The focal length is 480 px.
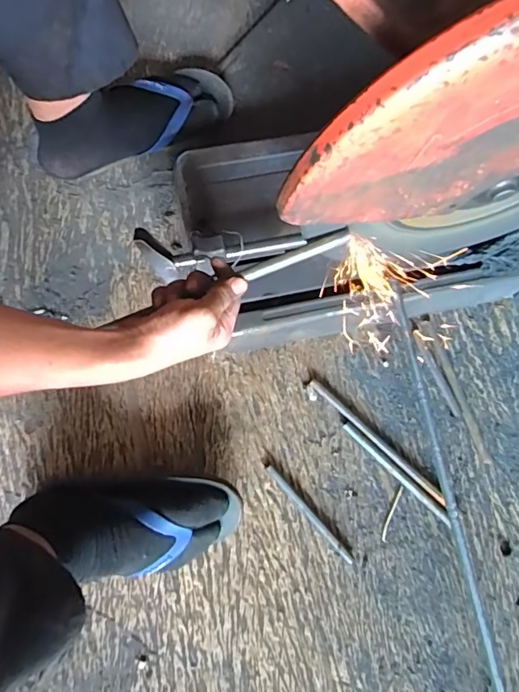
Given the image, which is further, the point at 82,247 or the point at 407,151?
the point at 82,247

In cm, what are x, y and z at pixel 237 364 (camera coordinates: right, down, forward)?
(-2.9, 2.4, 62.7)

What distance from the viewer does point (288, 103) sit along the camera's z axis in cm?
70.7

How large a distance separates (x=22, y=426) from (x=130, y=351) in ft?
1.007

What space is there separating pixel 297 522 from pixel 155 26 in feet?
2.425

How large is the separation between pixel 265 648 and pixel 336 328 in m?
0.389

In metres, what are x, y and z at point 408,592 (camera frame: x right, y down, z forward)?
(0.182, 0.299, 0.579)

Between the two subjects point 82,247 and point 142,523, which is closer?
point 142,523

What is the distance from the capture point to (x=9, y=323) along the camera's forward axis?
32.0cm

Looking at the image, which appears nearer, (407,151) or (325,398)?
(407,151)

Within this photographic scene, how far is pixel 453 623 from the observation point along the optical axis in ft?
1.886

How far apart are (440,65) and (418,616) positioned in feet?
1.919

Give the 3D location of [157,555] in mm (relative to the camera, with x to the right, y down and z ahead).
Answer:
(-110, 226, 514)

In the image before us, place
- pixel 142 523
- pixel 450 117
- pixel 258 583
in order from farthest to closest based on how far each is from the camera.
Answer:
pixel 258 583 > pixel 142 523 > pixel 450 117

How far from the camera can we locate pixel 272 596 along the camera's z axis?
0.570 m

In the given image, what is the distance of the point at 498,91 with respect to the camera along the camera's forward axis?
0.249 m

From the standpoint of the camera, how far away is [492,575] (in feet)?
1.936

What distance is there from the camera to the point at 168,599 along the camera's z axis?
0.562m

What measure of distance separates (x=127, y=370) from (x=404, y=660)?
48.5 cm

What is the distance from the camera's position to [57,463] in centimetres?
58.7

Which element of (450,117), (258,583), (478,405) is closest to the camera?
(450,117)

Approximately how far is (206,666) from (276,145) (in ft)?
2.110

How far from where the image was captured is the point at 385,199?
12.95 inches
